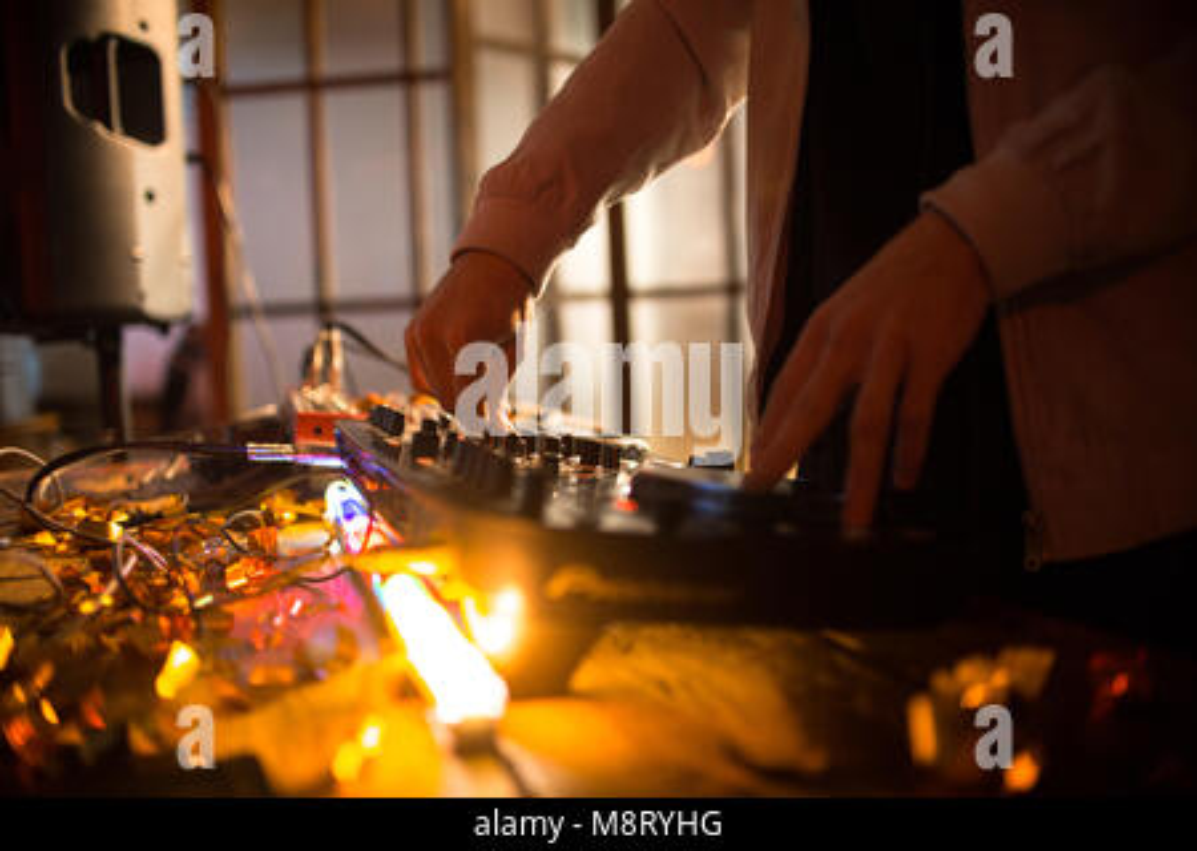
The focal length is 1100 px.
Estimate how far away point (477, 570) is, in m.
0.679
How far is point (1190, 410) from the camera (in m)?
0.907
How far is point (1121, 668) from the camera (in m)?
0.709
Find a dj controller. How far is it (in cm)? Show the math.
Location: (647, 530)
Edges: (349, 472), (972, 589)
Apparent size = sqrt((972 - 349)^2 + (589 - 472)^2) = 634 px
True size: about 38.0 cm
Distance = focal length * true size / apparent size = 1100 * 38.0 / 634 = 65.9 cm
